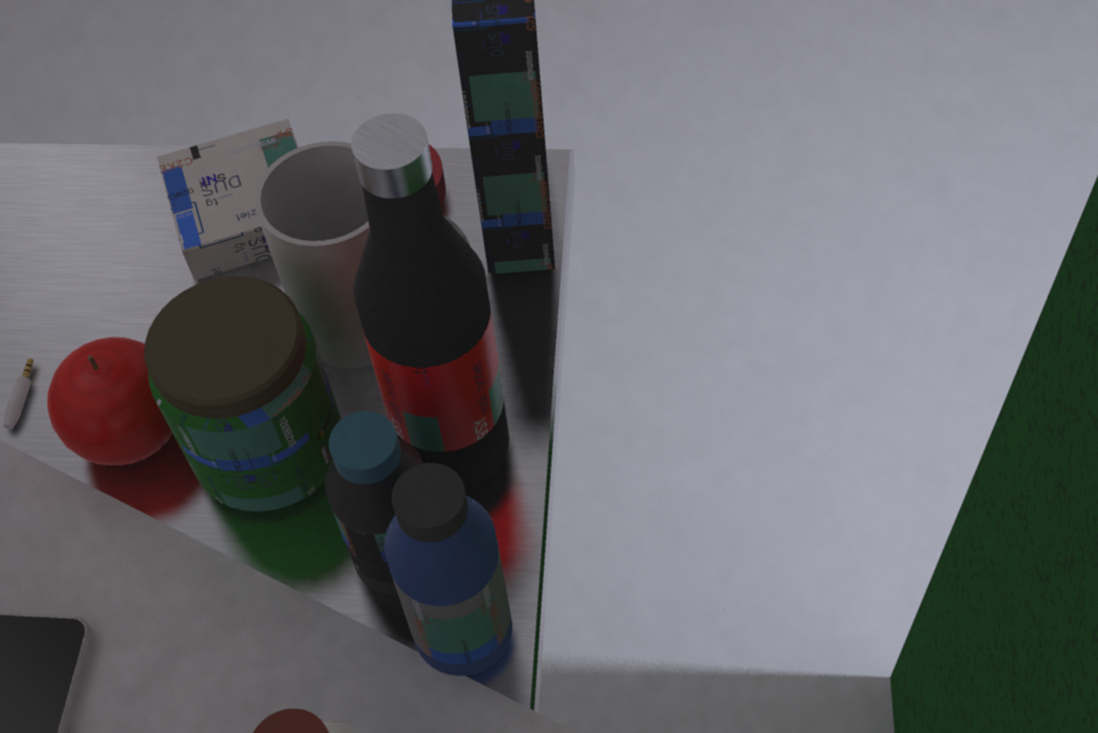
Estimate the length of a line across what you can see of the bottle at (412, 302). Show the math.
Real span ≈ 5.8 cm
Opposite edges: (357, 311), (487, 291)
Apparent span = √((487 - 357)² + (311 - 291)²) = 132 px
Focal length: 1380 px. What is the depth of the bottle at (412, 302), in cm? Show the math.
Distance = focal length × real span / apparent span = 1380 × 5.8 / 132 = 60.6 cm
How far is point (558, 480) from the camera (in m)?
1.72
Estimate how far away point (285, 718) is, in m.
0.50
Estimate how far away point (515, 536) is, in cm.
70.3
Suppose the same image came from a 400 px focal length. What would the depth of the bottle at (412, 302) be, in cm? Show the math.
Distance = focal length × real span / apparent span = 400 × 5.8 / 132 = 17.6 cm
